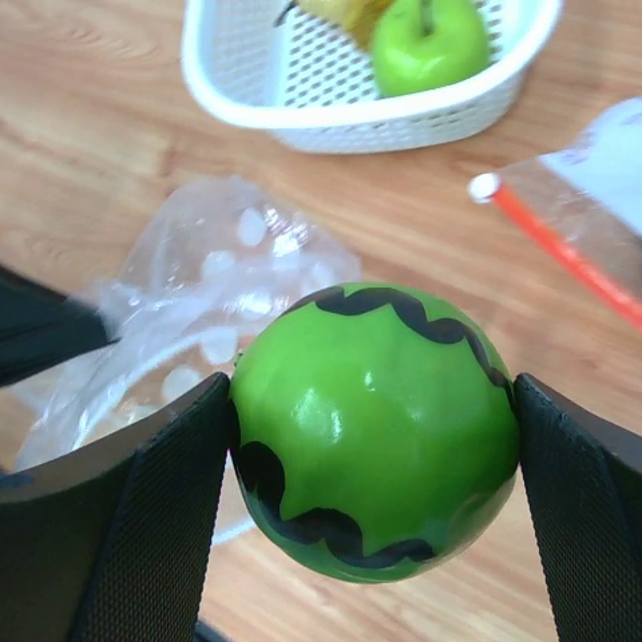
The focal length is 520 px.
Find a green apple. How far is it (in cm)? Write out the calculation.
Location: (431, 43)
Endpoints: (371, 52), (487, 33)
Size in pixels = √((487 − 371)² + (52 − 33)²) = 118 px
Real size ≈ 7.3 cm
Distance from the camera = focal length × real size / size in pixels = 520 × 7.3 / 118 = 32.2 cm
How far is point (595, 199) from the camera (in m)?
0.263
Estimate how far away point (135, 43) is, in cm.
47.6
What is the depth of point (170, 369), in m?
0.389
